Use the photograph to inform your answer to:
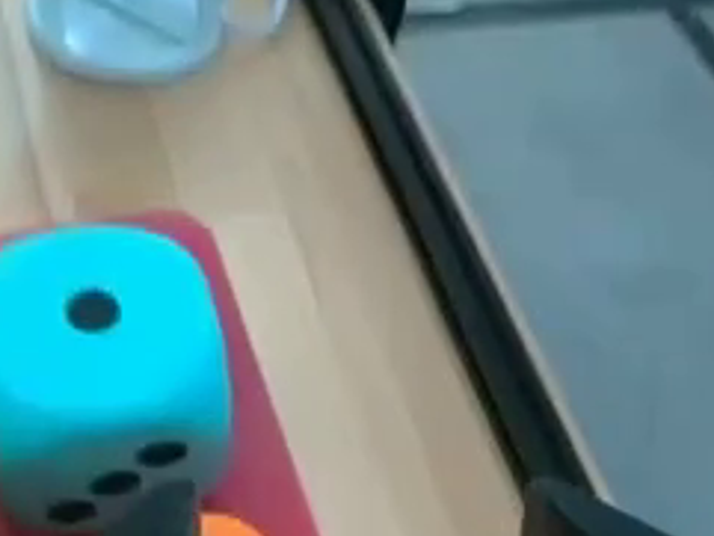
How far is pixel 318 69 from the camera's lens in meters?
0.514

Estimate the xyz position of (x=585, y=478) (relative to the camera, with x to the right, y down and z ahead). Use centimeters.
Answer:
(8.6, 8.0, 36.5)

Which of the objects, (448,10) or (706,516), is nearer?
(706,516)

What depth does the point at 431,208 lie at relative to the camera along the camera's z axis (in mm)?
447

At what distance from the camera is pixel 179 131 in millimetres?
470

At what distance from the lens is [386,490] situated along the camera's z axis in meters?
0.368

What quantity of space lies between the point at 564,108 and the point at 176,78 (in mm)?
1417

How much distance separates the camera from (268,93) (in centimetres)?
49.7

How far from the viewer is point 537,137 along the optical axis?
1.755 meters

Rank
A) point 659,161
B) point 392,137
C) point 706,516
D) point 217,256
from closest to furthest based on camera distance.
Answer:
1. point 217,256
2. point 392,137
3. point 706,516
4. point 659,161

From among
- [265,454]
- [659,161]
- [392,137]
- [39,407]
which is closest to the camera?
[39,407]

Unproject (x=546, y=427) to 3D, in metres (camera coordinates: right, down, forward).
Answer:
(0.074, 0.063, 0.381)

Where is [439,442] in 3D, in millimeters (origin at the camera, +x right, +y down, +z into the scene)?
(33, 70, 386)

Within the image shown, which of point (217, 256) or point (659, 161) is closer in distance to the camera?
point (217, 256)

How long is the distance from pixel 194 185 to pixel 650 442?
3.593 feet

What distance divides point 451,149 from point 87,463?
1.449 metres

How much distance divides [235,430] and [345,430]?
0.144ft

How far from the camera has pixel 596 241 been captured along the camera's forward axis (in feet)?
5.302

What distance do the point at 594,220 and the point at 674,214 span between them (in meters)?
0.151

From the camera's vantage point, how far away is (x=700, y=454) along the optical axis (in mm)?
1388

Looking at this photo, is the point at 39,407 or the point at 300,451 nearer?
the point at 39,407

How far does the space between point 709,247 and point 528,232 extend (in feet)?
1.024

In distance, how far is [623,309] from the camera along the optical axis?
1.533 m
